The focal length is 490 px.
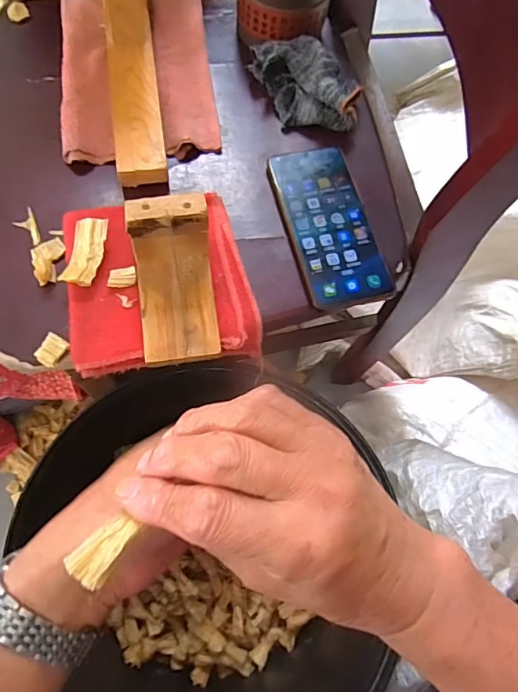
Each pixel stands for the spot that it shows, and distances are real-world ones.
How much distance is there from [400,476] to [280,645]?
0.950ft

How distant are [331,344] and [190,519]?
63.2cm

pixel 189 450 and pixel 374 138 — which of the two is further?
pixel 374 138

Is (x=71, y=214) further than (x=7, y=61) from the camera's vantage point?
No

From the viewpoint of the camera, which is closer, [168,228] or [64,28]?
[168,228]

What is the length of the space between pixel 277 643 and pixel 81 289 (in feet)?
1.526

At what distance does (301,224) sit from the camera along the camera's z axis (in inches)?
17.59

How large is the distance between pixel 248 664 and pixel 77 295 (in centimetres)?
46.7

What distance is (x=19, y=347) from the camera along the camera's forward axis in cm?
39.6

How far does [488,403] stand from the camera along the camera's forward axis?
69.2 cm

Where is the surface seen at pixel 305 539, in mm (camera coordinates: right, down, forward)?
(17, 73, 188)

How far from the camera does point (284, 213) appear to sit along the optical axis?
0.456m

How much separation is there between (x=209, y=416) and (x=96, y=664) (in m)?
0.487

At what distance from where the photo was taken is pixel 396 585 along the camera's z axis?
21.9 centimetres

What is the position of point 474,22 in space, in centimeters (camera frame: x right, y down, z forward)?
(16.4, -24.8, 37.4)

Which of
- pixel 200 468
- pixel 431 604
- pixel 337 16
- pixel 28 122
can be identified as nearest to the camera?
pixel 200 468

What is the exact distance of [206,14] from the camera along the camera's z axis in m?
0.540

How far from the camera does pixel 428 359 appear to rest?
828 mm

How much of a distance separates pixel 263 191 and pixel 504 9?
226mm

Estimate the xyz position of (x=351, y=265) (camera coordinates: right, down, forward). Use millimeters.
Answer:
(82, -73, 439)

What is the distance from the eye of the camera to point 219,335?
1.291 feet

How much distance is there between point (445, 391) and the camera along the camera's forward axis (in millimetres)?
691

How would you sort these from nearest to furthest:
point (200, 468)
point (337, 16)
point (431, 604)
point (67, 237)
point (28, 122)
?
1. point (200, 468)
2. point (431, 604)
3. point (67, 237)
4. point (28, 122)
5. point (337, 16)
